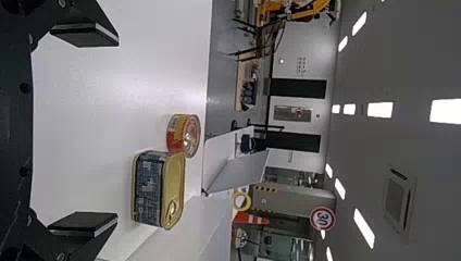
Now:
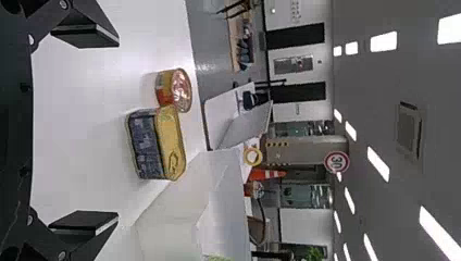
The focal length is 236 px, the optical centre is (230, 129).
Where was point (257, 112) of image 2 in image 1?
[253, 159]
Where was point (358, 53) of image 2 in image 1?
[355, 115]
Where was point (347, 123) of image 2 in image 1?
[337, 180]
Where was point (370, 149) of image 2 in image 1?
[357, 211]
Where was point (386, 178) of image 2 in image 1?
[371, 245]
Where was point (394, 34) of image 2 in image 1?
[390, 104]
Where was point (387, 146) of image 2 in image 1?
[374, 211]
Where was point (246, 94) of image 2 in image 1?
[245, 137]
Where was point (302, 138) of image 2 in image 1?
[291, 187]
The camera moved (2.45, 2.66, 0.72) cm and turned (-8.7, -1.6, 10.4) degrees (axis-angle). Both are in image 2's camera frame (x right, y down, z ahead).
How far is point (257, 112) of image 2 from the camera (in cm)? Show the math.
In image 1: (253, 159)
Lens distortion: small
Corrected for the turn = (253, 159) rotated by (8.7, 1.6, -10.4) degrees = (261, 118)
Parallax in y = 118 − 112 = 6 px, too small to triangulate
Depth by eye ≈ 119.5 cm
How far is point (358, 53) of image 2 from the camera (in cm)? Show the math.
In image 1: (355, 115)
Lens distortion: small
Corrected for the turn = (355, 115) rotated by (8.7, 1.6, -10.4) degrees = (359, 54)
Parallax in x = 359 − 358 = 1 px, too small to triangulate
Depth by eye ≈ 613.5 cm
